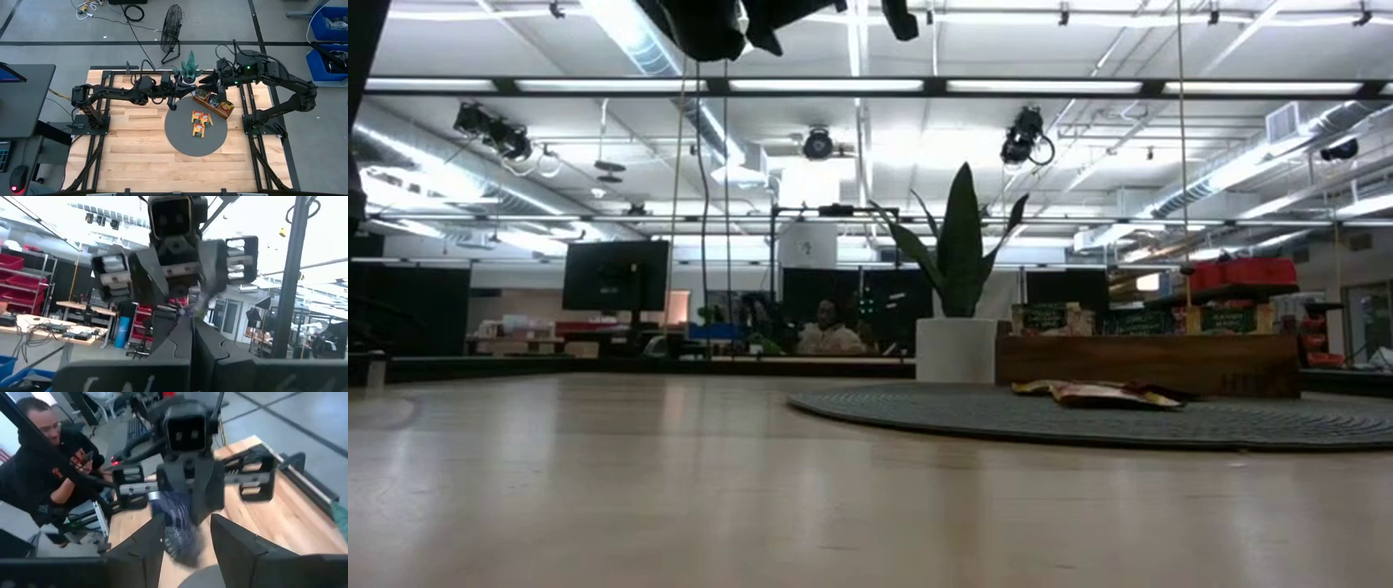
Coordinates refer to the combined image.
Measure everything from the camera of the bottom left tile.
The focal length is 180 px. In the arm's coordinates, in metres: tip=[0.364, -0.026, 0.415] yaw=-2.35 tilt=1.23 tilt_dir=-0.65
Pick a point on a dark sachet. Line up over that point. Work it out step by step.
Dark sachet: pixel (175, 516)
Going straight down, the gripper lands at: (202, 547)
Error right in the picture ~ -0.015 m
Error up in the picture ~ 0.019 m
Picture right, in the arm's axes = (cos(yaw), sin(yaw)) = (cos(-2.35), sin(-2.35)) = (-0.703, -0.711)
Picture up, in the arm's axes = (-sin(yaw), cos(yaw)) = (0.711, -0.703)
Move = error right * picture right + error up * picture up = -0.015 * (-0.703, -0.711) + 0.019 * (0.711, -0.703) = (0.024, -0.003) m
Goal = tip + move = (0.364, -0.026) + (0.024, -0.003) = (0.388, -0.029) m
Length of the move = sqrt(0.024**2 + (-0.003)**2) = 0.024 m
Lined up before the move (within 0.02 m)? 0.024 >= 0.02, so no
